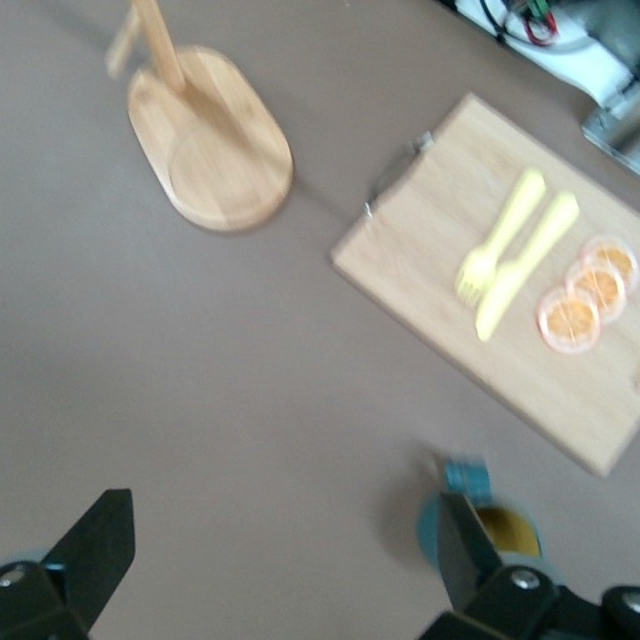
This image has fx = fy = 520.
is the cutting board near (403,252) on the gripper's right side Yes.
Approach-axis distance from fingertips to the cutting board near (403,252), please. 362 millimetres.
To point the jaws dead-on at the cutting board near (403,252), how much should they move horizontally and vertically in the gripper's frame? 95 millimetres right, then 104 millimetres up.
